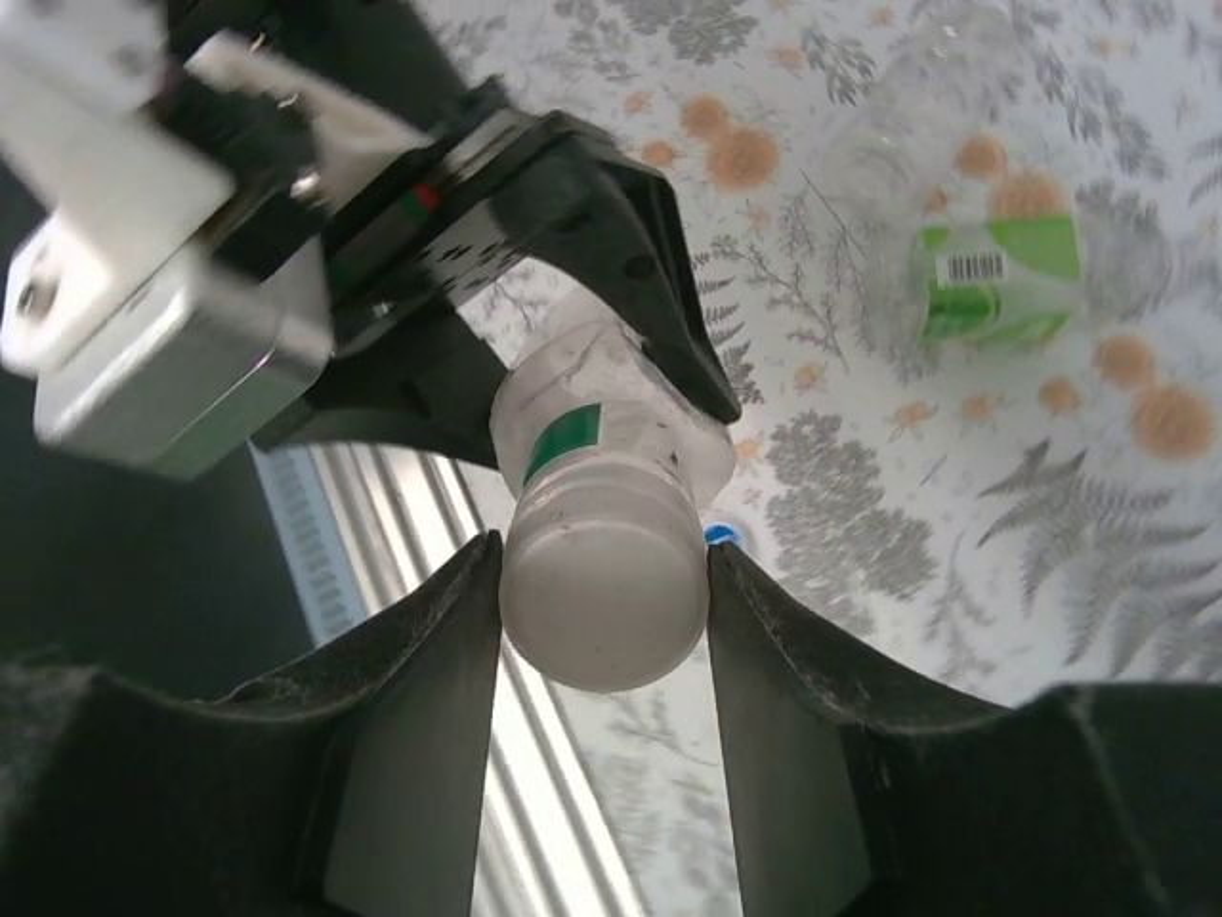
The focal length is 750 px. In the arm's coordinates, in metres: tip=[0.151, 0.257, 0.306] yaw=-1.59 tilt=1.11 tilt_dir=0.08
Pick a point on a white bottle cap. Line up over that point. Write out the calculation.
White bottle cap: at (604, 581)
Where the gripper would land: (605, 552)
Error right in the image ≈ 0.003 m
Error up in the image ≈ -0.007 m
Image right, in the arm's axes = (cos(yaw), sin(yaw)) = (cos(-1.59), sin(-1.59)) = (-0.019, -1.000)
Image up, in the arm's axes = (-sin(yaw), cos(yaw)) = (1.000, -0.019)
Move = error right × image right + error up × image up = 0.003 × (-0.019, -1.000) + (-0.007) × (1.000, -0.019) = (-0.007, -0.003) m
Goal = tip + move = (0.151, 0.257) + (-0.007, -0.003) = (0.144, 0.254) m
Length of the move = √((-0.007)² + (-0.003)²) = 0.008 m
Already lined up (within 0.02 m)? 0.008 < 0.02, so yes
